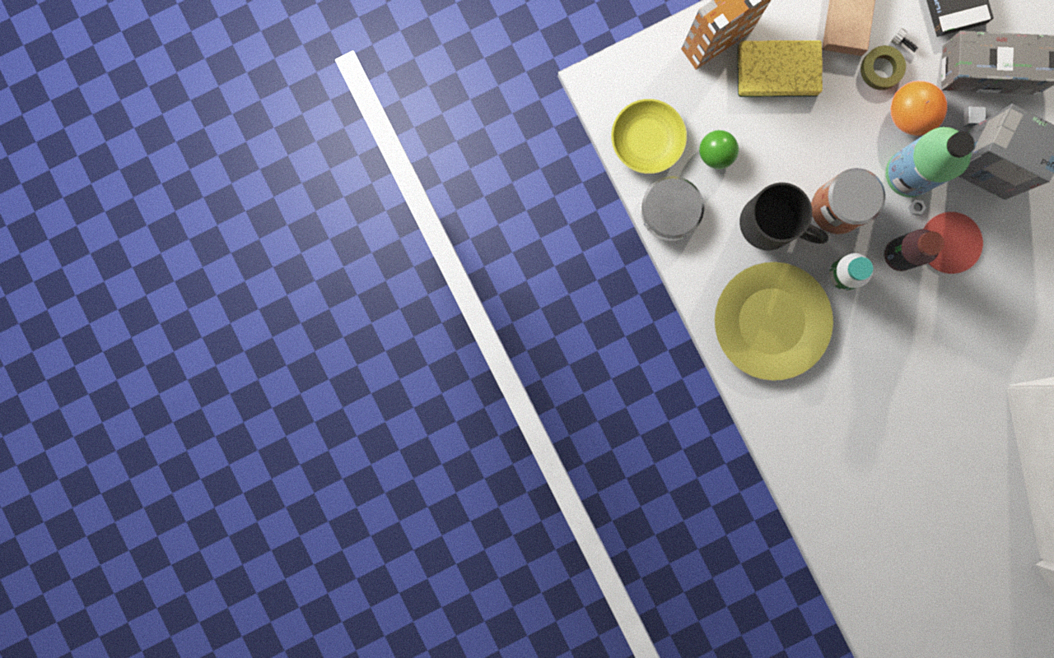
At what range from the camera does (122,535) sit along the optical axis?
7.805 feet

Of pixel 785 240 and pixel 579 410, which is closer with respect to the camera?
pixel 785 240

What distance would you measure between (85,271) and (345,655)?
2.849 ft

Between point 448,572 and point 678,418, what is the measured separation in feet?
1.688

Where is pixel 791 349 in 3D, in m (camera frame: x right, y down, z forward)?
(0.361, 0.027, 1.743)

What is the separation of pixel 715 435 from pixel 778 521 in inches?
7.78

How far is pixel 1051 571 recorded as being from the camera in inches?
66.06

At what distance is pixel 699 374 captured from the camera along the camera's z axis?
94.21 inches

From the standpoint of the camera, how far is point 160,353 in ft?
7.858

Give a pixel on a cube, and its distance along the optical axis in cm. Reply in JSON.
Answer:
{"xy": [973, 116], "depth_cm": 174.0}

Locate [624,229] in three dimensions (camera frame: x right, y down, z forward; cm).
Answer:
(18.4, -18.8, 240.6)

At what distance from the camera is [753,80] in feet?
5.707

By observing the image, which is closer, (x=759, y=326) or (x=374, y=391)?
(x=759, y=326)

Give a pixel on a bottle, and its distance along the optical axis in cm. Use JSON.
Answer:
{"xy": [913, 249], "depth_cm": 164.2}

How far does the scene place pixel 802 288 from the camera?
174.1 cm

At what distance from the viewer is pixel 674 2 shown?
7.962 ft

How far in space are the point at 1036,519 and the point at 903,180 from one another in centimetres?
49.1

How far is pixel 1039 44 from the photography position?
1692 mm

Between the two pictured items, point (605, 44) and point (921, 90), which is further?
point (605, 44)
